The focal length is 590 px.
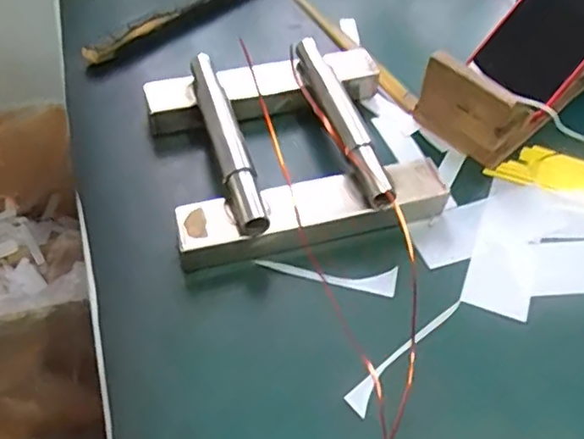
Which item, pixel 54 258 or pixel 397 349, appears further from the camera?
pixel 54 258

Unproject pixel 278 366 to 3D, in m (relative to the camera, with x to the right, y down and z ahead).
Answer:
(-0.008, 0.092, 0.370)

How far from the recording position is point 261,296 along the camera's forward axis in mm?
405

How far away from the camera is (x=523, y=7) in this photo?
50.7 centimetres

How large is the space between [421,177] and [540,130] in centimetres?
14.8

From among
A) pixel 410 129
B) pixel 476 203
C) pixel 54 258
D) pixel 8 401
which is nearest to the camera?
pixel 476 203

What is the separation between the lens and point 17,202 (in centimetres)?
106.8

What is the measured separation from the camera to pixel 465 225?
439mm

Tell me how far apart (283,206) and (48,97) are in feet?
2.010

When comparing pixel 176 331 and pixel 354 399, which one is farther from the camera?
pixel 176 331

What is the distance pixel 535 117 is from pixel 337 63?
171 mm

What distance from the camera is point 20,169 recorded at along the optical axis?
100.6 cm

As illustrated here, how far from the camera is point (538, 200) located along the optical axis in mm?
456

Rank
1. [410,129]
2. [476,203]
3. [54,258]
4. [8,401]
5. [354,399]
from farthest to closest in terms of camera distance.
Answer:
[54,258], [8,401], [410,129], [476,203], [354,399]

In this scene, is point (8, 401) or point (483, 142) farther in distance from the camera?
point (8, 401)

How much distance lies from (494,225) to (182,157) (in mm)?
248

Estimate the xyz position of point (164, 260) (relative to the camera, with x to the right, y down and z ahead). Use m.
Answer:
(-0.090, 0.029, 0.415)

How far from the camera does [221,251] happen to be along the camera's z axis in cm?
40.3

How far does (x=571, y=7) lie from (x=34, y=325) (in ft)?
2.149

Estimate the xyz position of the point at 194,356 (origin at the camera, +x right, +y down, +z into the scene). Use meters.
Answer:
(-0.063, 0.088, 0.377)

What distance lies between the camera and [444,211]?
44.5cm

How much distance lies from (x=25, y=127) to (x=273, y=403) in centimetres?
74.9

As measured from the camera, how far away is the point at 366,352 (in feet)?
1.210
